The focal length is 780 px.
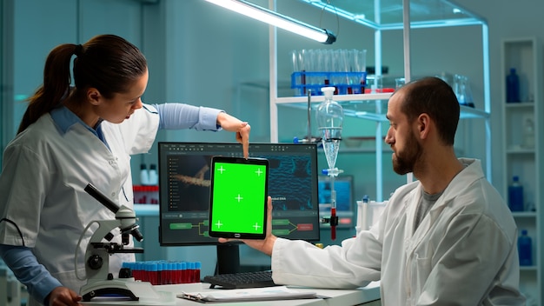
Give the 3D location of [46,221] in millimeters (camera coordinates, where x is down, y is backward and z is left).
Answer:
(190, -2178, 629)

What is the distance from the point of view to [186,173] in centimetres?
277

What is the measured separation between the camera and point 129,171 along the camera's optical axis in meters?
2.49

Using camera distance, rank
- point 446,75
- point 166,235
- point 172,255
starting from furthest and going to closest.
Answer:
point 172,255 > point 446,75 > point 166,235

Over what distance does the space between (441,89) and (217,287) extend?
38.5 inches

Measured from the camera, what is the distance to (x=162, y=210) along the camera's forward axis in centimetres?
272

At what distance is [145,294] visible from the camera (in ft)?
7.13

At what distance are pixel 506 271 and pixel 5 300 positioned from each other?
3.08m

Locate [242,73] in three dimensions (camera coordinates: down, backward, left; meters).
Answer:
(-0.72, -7.05, 0.27)

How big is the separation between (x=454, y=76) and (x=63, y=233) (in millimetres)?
2901

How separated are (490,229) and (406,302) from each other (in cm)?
39

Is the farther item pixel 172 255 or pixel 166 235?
pixel 172 255

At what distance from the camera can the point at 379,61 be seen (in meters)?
4.59

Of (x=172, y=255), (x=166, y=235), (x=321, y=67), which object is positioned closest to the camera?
(x=166, y=235)

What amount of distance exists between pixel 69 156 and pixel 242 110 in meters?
4.83

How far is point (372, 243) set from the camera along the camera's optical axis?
2.58 metres

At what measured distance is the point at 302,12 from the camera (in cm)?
739

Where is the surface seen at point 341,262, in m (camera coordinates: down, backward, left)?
(0.36, -2.58, -0.23)

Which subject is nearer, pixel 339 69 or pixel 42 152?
pixel 42 152

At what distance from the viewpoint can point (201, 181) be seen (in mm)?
2779

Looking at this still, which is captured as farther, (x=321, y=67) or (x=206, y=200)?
(x=321, y=67)

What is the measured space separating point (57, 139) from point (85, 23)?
11.1 feet

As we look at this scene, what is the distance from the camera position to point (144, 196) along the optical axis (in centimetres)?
571
